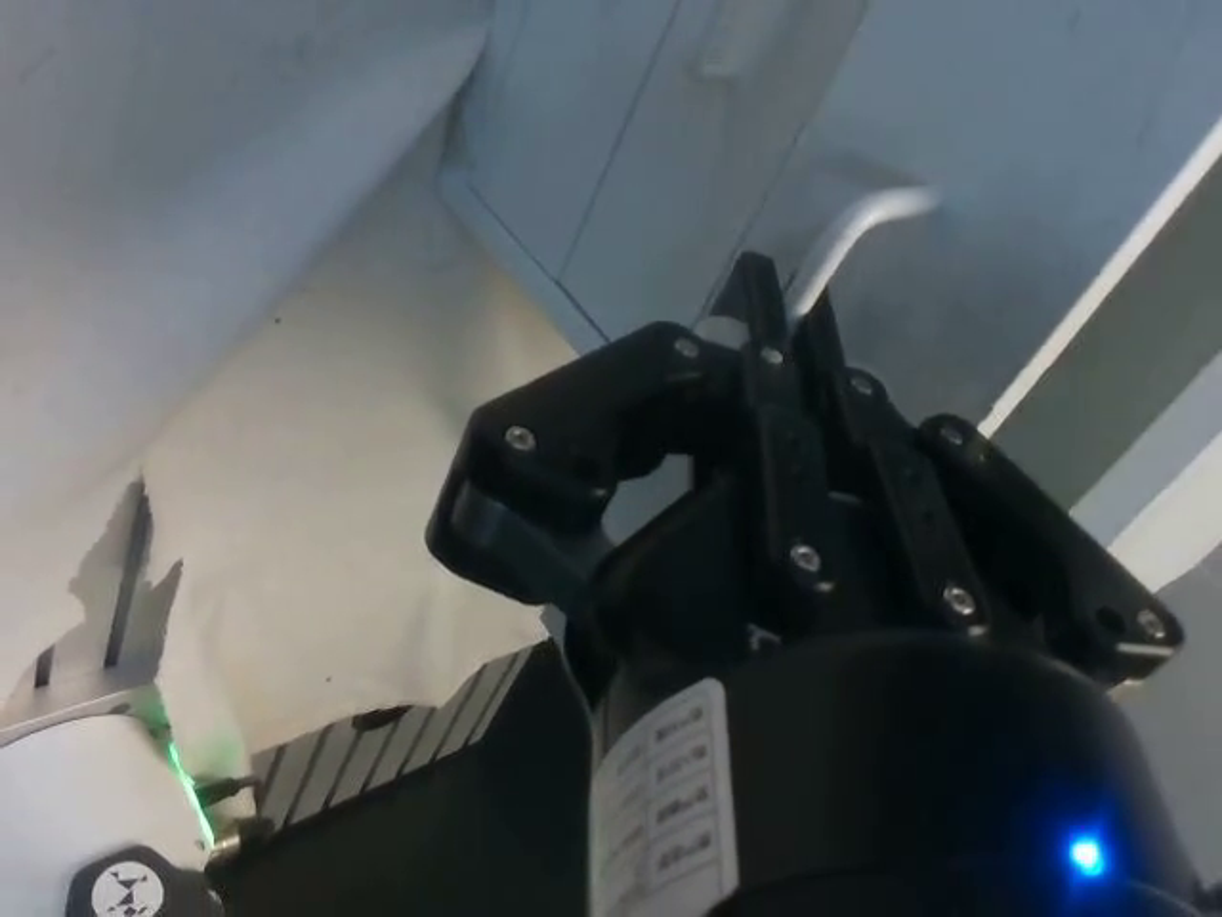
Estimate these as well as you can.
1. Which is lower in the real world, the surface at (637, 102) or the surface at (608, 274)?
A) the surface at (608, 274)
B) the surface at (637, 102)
B
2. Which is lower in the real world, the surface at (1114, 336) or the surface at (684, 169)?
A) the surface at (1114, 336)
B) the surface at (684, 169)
B
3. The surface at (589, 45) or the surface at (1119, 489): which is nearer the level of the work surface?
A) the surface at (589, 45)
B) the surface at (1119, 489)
A
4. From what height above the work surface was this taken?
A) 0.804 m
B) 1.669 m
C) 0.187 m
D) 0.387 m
D
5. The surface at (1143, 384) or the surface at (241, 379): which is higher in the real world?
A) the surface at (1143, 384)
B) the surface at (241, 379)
A
